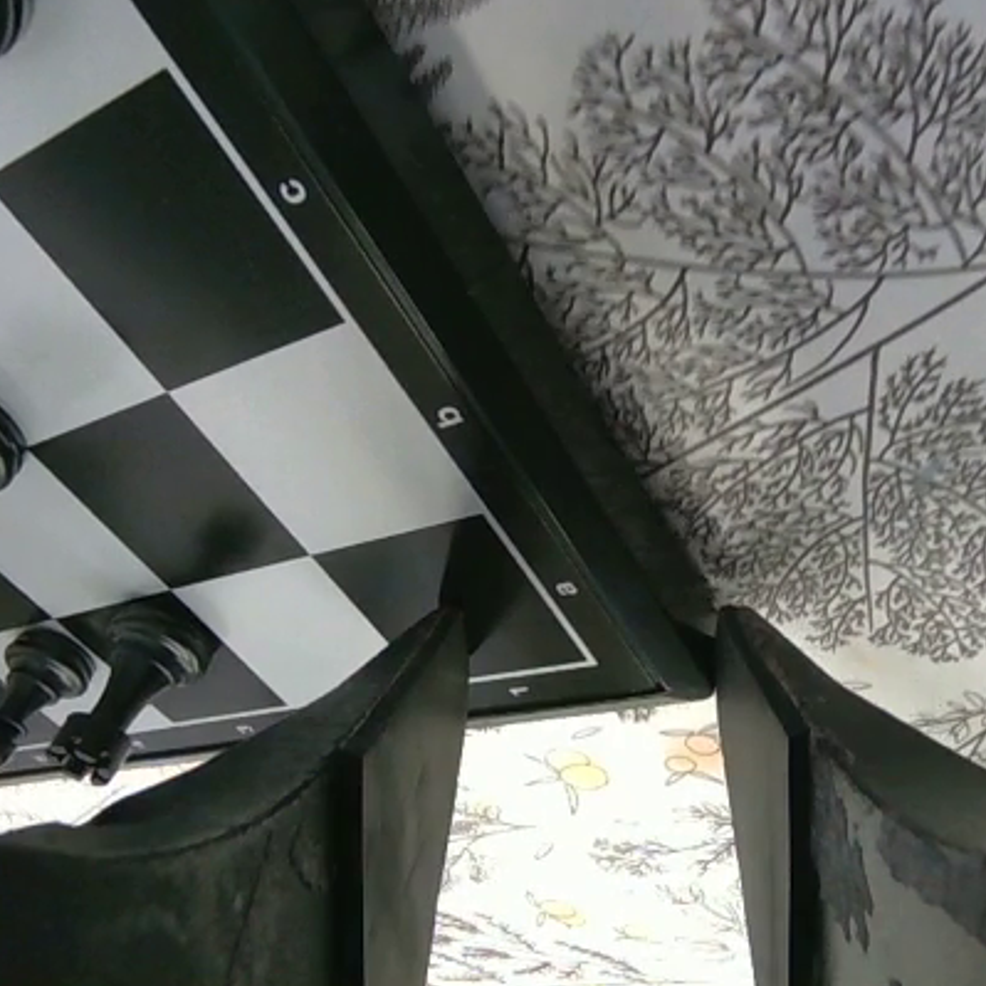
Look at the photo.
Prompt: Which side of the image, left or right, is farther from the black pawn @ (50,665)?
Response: right

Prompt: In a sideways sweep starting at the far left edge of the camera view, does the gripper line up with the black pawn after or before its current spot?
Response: before

